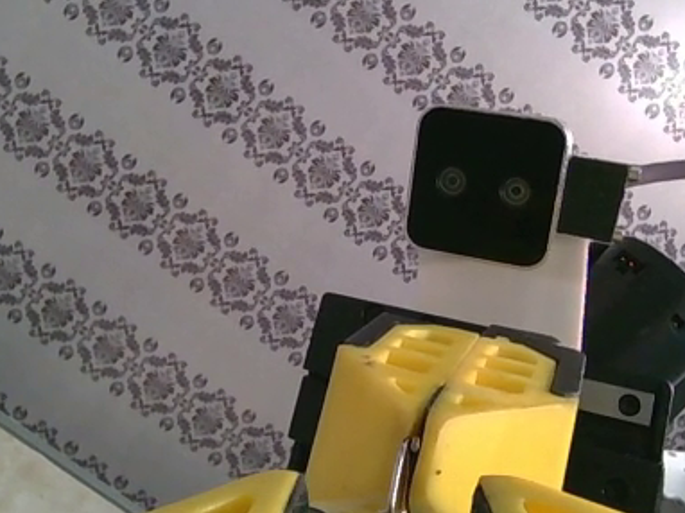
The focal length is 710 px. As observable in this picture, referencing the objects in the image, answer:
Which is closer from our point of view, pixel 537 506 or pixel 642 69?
pixel 537 506

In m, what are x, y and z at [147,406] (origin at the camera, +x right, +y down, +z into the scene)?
(-0.192, 0.148, 0.710)

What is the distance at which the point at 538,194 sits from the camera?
0.19m

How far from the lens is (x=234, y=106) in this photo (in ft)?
2.17

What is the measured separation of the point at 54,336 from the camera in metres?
0.70

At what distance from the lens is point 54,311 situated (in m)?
0.70

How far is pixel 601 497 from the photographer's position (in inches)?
7.14

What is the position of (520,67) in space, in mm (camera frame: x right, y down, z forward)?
(167, -177, 650)

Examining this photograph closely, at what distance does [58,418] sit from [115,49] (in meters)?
0.36

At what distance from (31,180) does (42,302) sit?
117mm

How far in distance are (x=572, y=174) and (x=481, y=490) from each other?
4.90 inches

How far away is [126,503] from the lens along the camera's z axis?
0.69 m

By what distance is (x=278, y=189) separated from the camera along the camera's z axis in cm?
67.3

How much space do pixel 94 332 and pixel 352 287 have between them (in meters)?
0.26

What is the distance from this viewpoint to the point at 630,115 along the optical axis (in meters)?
0.66

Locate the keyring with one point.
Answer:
[397, 506]

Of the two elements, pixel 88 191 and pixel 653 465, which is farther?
pixel 88 191

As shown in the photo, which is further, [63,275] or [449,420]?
[63,275]
